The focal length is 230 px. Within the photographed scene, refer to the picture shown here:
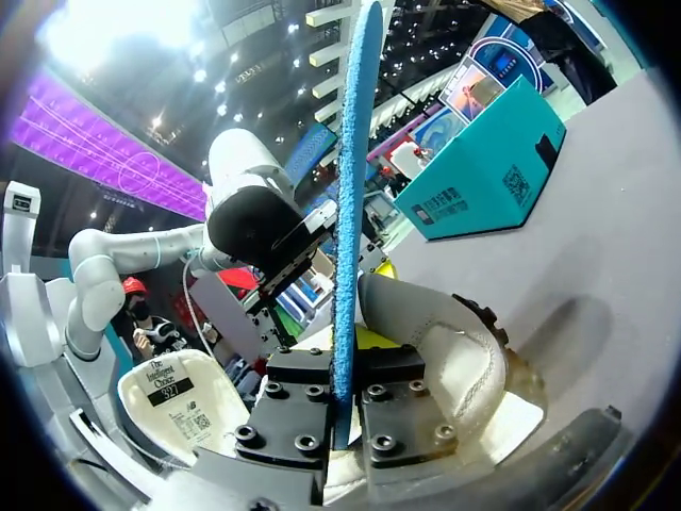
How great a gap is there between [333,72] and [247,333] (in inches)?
320.41

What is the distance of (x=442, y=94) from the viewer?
237.13 inches

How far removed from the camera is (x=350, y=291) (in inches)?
2.61

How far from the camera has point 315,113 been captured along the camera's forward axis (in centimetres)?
699.7

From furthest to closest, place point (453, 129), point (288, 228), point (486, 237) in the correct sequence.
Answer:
point (453, 129) > point (486, 237) > point (288, 228)

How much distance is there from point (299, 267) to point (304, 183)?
7829mm

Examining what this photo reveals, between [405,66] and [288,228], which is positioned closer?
[288,228]

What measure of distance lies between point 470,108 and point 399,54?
3.26 metres

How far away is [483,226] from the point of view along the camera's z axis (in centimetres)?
30.5

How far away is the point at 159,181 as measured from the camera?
4.65 meters

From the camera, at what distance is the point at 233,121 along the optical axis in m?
5.33

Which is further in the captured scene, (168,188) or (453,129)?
(453,129)

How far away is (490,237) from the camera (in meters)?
0.29

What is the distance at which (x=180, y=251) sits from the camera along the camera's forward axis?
1.750ft

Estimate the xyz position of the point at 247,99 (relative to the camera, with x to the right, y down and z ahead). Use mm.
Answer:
(-2787, -4127, 5011)

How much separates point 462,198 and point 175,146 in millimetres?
6967

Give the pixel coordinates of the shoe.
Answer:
[452,361]

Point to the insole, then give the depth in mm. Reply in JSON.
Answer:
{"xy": [347, 191], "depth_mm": 66}

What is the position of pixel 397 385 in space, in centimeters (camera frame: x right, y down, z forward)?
(1.9, 5.1, 6.9)
